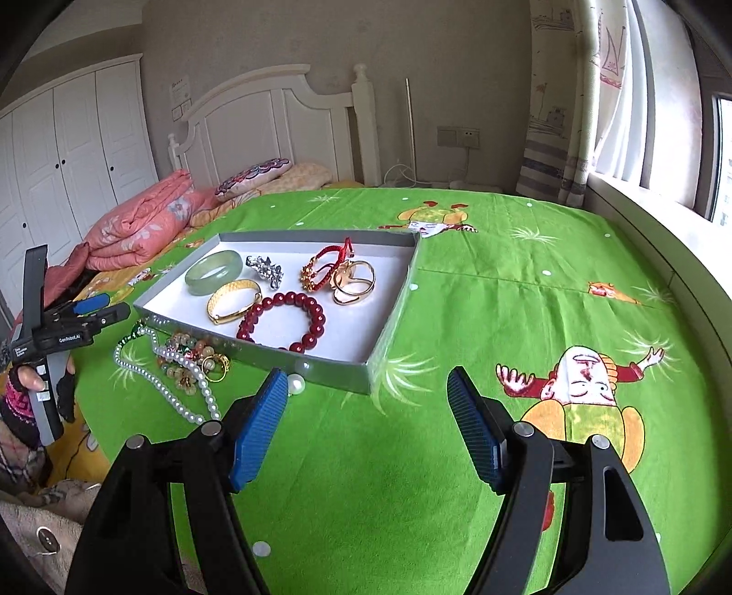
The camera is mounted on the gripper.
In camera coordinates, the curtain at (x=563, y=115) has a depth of 51 centimeters.
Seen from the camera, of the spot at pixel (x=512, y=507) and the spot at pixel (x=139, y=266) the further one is the spot at pixel (x=139, y=266).
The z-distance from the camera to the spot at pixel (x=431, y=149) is 103 centimeters.
